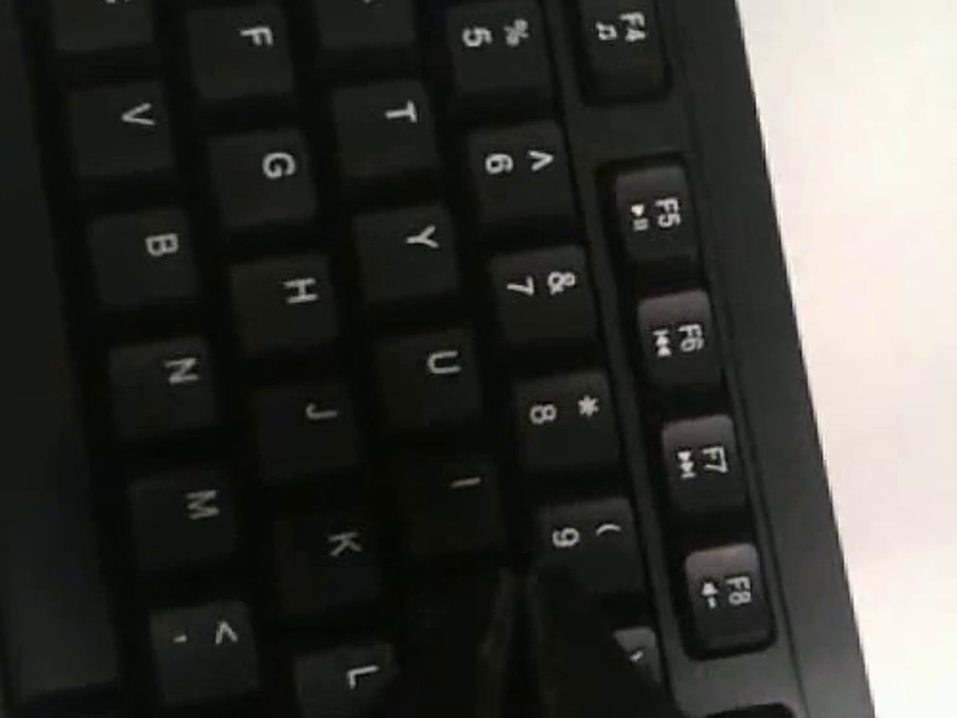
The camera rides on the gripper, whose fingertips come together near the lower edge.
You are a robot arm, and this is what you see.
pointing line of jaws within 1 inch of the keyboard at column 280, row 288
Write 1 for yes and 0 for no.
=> 0
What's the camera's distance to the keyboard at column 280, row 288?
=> 6 inches
